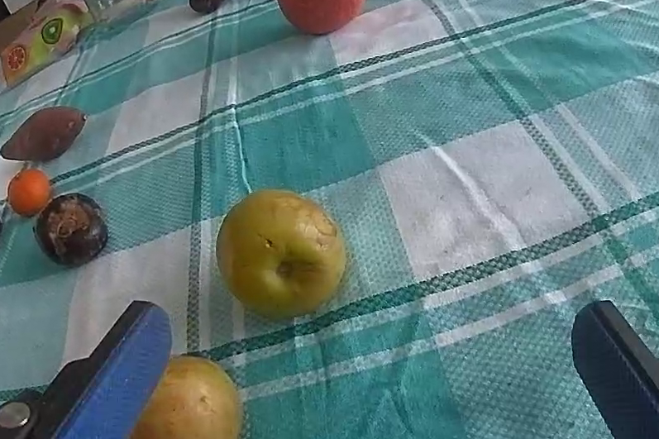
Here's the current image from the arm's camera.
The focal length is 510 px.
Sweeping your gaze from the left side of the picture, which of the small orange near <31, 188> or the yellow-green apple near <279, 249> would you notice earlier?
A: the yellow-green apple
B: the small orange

B: the small orange

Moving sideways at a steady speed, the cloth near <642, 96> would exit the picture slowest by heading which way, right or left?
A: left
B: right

A: left

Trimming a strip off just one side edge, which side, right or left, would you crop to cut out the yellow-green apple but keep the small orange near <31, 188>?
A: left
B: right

B: right

